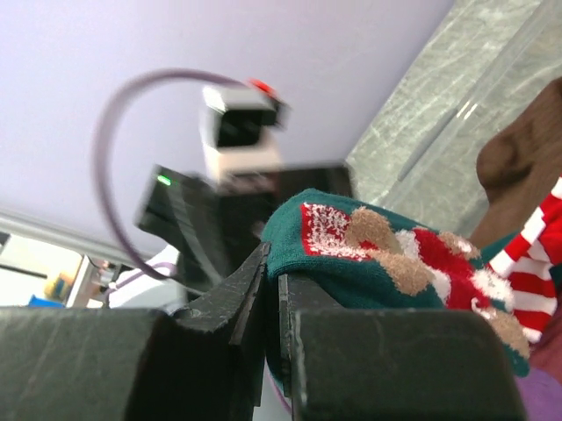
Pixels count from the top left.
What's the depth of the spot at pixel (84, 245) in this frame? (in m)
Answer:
0.691m
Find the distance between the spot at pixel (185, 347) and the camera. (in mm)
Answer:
46mm
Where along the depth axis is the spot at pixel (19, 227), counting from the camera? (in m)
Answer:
0.648m
